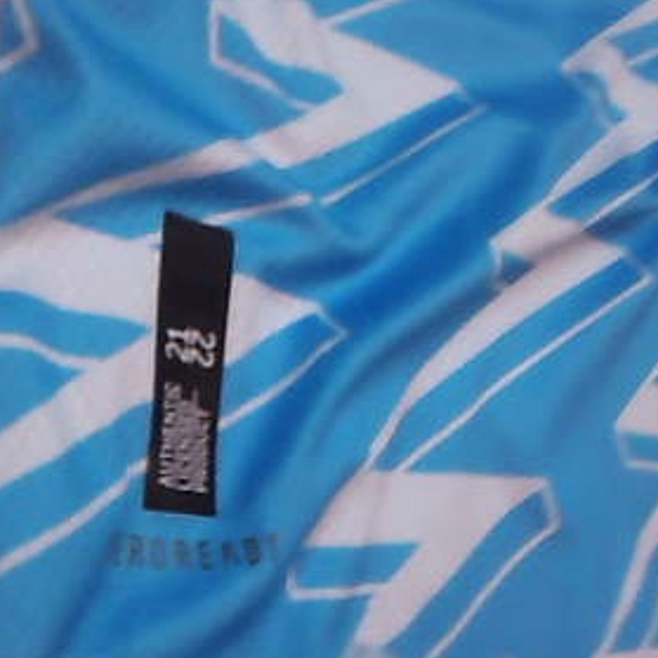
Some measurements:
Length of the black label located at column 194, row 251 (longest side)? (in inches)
~2.1 in
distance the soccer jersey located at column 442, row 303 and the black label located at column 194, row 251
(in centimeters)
~7.3 cm
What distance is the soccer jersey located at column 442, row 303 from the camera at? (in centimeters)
~24.5 cm
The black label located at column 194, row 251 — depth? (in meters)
~0.199 m
